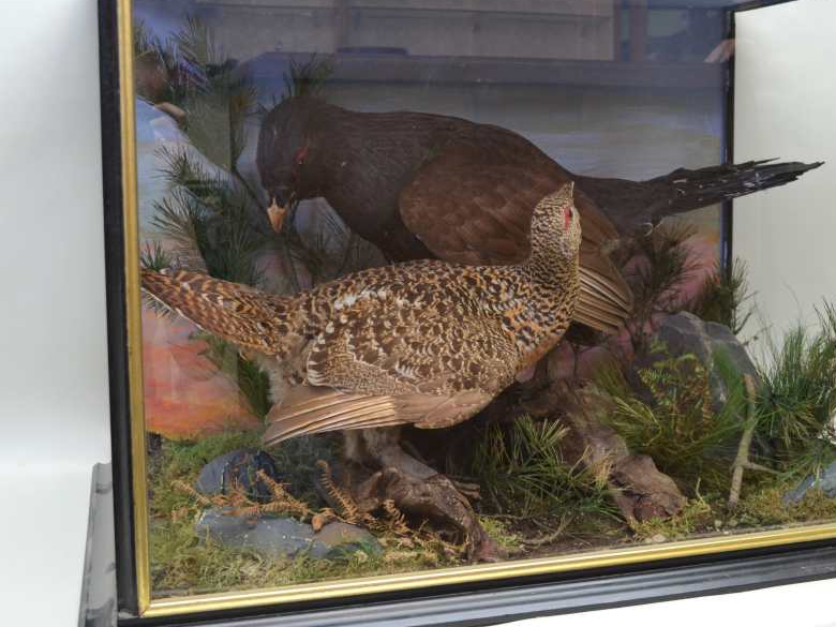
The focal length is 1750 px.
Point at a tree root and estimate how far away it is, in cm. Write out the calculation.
Pixel: (607, 453)
Edges: (542, 389), (671, 516)
Size in the image = √((671 − 542)² + (516 − 389)²) = 181 px
True size ≈ 21.5 cm
Depth = focal length × true size / size in the image = 1750 × 21.5 / 181 = 207.9 cm
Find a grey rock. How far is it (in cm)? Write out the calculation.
Pixel: (284, 536)
Edges: (194, 525), (383, 549)
Size in the image = √((383 − 194)² + (549 − 525)²) = 191 px
True size ≈ 21.4 cm
Depth = focal length × true size / size in the image = 1750 × 21.4 / 191 = 196.1 cm
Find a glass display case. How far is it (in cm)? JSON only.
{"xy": [528, 253], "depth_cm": 203.9}
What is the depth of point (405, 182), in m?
2.004
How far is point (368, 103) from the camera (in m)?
1.978
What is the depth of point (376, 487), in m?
2.004
